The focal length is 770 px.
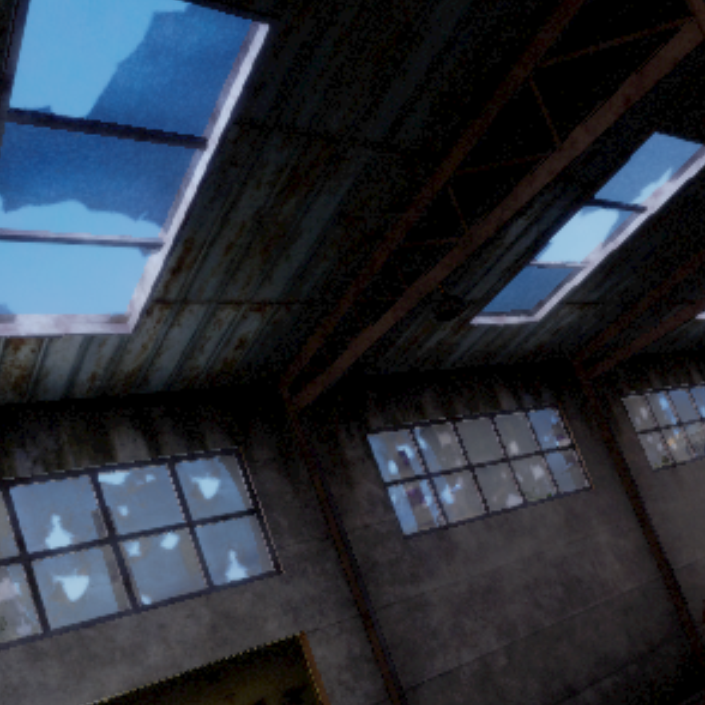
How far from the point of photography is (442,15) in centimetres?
794

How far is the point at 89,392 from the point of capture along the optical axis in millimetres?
11008

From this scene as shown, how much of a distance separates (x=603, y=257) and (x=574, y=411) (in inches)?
173

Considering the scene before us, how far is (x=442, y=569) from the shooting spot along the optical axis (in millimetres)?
12792

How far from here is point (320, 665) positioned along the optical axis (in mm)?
10712

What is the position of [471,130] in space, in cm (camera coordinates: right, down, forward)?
(142, -244, 939)

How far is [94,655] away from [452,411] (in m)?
8.02

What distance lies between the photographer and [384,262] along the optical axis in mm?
10679

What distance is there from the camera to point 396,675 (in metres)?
11.0

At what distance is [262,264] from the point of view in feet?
33.2

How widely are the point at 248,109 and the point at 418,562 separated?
25.3ft

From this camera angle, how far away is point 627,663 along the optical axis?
46.0 feet

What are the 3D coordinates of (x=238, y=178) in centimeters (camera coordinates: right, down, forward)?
(-114, -171, 869)

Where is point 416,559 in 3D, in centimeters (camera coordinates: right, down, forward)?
(110, 356, 1260)

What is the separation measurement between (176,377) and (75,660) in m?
4.21

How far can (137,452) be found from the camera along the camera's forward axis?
1105cm
